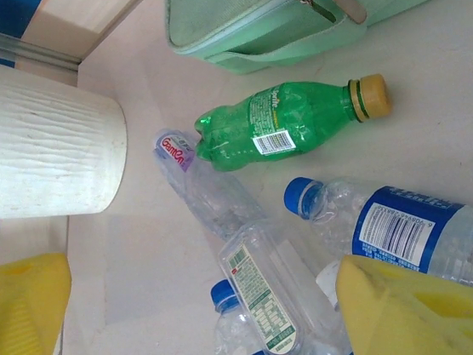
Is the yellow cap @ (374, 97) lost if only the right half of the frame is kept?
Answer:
No
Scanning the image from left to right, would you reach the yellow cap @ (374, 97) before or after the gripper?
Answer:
After
